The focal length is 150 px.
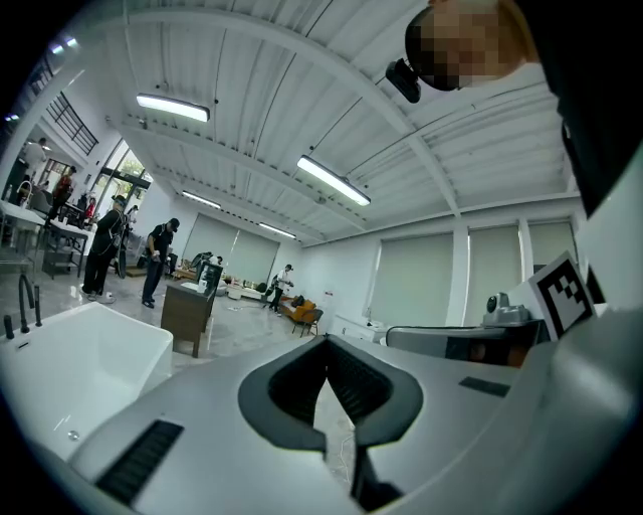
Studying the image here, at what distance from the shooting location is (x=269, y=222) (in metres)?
4.451

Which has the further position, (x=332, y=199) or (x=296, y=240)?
(x=296, y=240)

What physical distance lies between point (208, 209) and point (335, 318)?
4.867m

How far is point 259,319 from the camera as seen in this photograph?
3541 millimetres

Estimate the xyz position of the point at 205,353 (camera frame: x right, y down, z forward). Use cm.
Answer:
(-144.4, 113.6, 139.2)

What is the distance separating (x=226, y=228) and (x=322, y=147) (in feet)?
13.375

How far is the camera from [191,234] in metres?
3.868

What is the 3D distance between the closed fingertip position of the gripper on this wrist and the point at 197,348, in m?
2.038

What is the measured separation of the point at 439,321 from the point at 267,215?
4.577 metres

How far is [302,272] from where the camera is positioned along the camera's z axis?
211.53 inches

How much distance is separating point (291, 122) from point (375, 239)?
2.821 meters

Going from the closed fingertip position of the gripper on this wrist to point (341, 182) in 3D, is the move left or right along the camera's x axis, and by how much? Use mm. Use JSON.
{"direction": "right", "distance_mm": 210}

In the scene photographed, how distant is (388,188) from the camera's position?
221.2 cm

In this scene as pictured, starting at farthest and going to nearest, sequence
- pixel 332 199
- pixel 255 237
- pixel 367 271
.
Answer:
pixel 255 237 > pixel 367 271 > pixel 332 199

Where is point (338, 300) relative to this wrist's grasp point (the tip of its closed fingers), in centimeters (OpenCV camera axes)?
(33.6, 99.2, 374.3)

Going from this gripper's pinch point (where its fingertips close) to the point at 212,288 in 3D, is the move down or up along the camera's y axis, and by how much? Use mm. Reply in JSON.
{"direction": "down", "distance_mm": 352}

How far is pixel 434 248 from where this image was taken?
235.4 cm

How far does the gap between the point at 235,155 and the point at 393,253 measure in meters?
3.481

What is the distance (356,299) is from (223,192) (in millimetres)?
4375

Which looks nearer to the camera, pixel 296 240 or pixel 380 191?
pixel 380 191

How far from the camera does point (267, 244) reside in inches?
194.16

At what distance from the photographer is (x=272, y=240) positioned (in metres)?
4.995

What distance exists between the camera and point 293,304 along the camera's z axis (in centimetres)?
445.9

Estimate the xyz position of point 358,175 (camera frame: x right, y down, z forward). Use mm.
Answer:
(510, -1291, 2129)

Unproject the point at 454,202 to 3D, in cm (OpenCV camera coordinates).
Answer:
(186.5, -82.4, 172.4)

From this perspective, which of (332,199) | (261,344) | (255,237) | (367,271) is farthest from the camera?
(255,237)

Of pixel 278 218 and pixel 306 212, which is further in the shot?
pixel 278 218
